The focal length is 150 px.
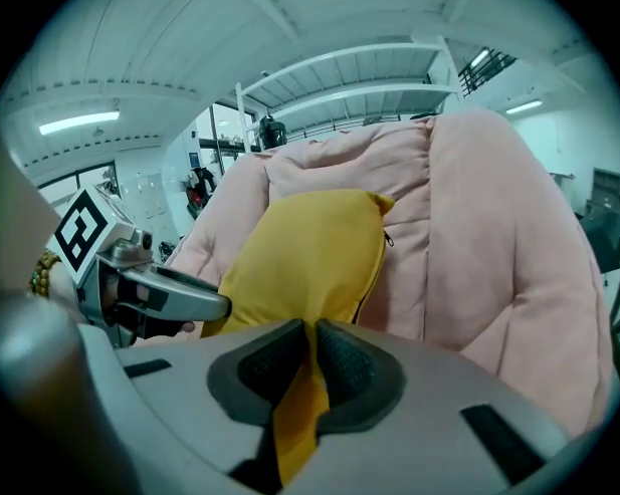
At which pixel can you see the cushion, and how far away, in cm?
[307,245], 12.4 cm

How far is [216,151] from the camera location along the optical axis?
3944 millimetres

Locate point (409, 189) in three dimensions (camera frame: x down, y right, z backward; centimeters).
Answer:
(-9.3, 16.0, -20.9)

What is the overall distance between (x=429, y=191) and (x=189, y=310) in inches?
13.53

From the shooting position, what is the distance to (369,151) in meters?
0.224

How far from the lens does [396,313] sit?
0.190 m

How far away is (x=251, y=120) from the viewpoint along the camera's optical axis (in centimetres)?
444.2

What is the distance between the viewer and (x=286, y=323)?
10.5cm

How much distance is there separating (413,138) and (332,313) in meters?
0.298

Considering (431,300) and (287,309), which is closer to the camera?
(287,309)

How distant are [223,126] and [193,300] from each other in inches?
246.67

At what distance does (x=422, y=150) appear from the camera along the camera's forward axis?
7.65 inches

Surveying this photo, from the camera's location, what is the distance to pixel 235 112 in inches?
161.68

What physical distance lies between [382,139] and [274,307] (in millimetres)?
297

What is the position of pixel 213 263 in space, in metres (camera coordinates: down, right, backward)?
(0.037, -0.217, -0.310)

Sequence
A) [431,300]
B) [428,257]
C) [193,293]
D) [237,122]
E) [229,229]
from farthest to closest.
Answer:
[237,122] → [229,229] → [428,257] → [431,300] → [193,293]

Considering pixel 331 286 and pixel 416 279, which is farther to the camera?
pixel 416 279

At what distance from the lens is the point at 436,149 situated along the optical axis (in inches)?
6.97
